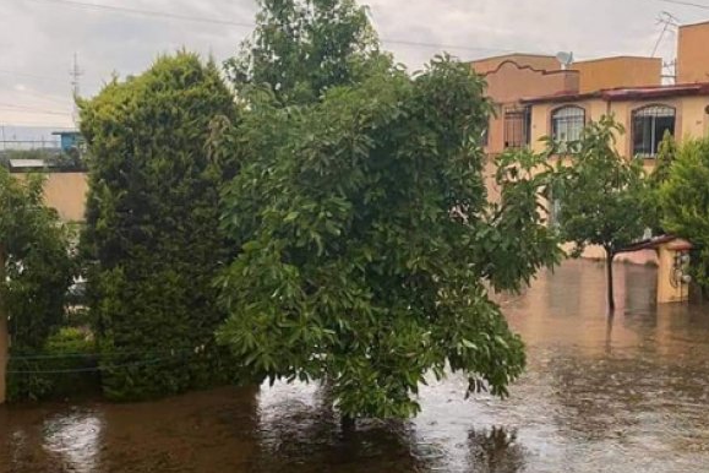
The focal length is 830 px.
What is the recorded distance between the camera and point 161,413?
9.88 meters

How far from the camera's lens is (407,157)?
25.9ft

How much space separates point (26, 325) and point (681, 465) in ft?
25.5

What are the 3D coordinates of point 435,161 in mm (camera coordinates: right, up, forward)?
(789, 734, 8106)

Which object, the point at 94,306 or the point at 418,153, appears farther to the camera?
the point at 94,306

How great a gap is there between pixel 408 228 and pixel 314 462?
2.52 m

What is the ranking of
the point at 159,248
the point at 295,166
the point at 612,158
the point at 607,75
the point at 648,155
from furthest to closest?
the point at 607,75 > the point at 648,155 > the point at 612,158 > the point at 159,248 > the point at 295,166

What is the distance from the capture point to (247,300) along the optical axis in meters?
7.90

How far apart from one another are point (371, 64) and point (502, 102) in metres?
22.7

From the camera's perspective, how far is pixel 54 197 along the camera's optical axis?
3063 centimetres

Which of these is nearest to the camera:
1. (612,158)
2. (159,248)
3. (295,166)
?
(295,166)

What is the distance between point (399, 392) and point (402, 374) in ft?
0.58

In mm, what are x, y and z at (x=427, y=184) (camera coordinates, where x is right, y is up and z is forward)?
(728, 515, 8219)

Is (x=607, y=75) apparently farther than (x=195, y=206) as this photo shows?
Yes

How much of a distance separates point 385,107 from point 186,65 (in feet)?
12.5

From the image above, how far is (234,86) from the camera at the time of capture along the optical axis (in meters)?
10.4

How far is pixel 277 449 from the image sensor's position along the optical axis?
342 inches

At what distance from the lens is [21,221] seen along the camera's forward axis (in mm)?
10390

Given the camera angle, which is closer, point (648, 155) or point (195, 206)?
point (195, 206)

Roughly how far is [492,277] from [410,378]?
1.62m

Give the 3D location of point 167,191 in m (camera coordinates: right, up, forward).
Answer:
(-2.27, 0.54, 10.17)

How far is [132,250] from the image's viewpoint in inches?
402

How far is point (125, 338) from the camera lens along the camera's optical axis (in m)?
10.2
